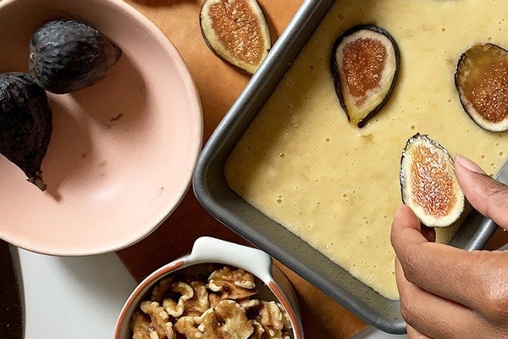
Query: What is the depth value of the whole black fig at column 14, row 120?
1) 55.5 cm
2) 33.4 cm
Result: 1)
Query: Could you work out the distance between the halved fig at column 364, row 71 and the whole black fig at column 14, row 120?
1) 30.1 cm
2) 18.7 cm
Result: 2)
Query: Tell me how far it is between the spot at pixel column 337, row 325 and the pink ceramic bowl at column 90, row 130.
1) 2.0 cm
2) 8.6 cm
3) 4.1 cm
4) 18.0 cm
Result: 4)
Query: Tell me the distance from the viewpoint to the spot at pixel column 305, row 227.
1) 31.0 cm
2) 16.6 cm
3) 57.8 cm
Result: 3)
Query: How far does the camera sit from the pink ceramic bowl at column 90, row 130?
1) 38.9 cm
2) 25.3 cm
3) 59.7 cm
Result: 3)
Query: In three-dimensional space, how far apart are the spot at pixel column 305, row 227 and the spot at pixel column 219, row 202?
1) 5.3 cm
2) 3.8 cm
Result: 1)
Query: Tell me the distance from the camera to the spot at pixel column 219, row 202.
1) 55.5 cm
2) 77.9 cm
Result: 1)
